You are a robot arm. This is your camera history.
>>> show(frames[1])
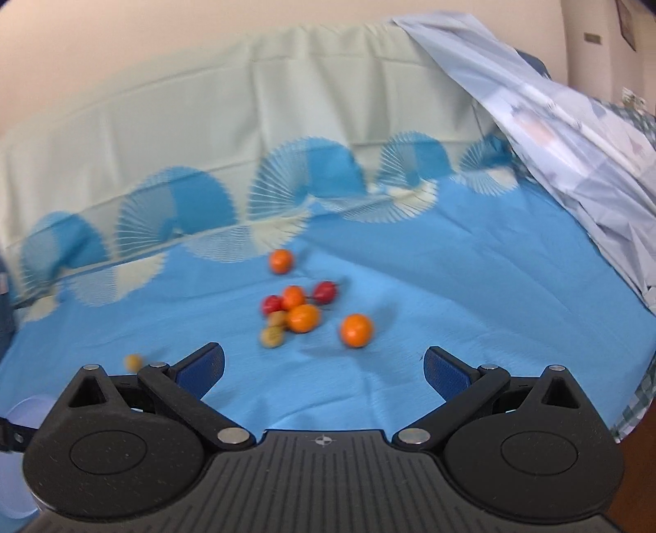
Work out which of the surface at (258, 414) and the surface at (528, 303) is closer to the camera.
the surface at (258, 414)
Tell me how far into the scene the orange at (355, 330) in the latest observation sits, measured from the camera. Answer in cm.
33.5 centimetres
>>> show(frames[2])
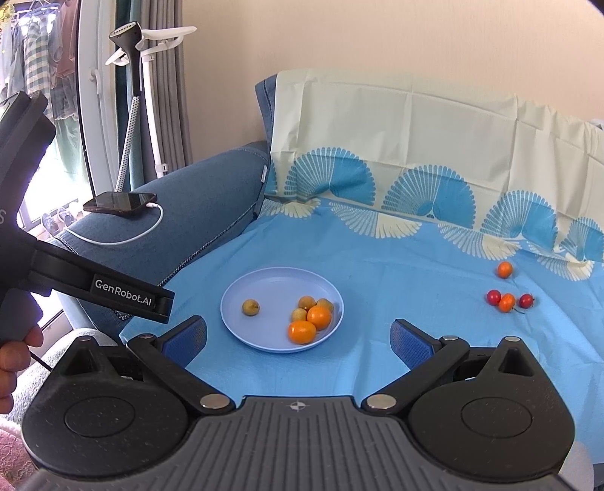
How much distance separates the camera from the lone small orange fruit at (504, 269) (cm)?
50.5 centimetres
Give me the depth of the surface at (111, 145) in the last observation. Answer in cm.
92.6 centimetres
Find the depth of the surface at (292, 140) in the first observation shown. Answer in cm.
59.6 centimetres
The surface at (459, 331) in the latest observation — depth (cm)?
40.7 centimetres
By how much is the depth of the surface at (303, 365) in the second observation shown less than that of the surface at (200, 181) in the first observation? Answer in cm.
19.8 centimetres
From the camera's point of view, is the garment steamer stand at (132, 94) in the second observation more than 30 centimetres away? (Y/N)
Y
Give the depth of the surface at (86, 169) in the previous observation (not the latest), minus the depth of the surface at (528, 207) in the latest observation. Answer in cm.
-13.7 centimetres
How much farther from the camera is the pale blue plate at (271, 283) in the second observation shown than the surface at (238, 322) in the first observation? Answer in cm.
10.9 centimetres
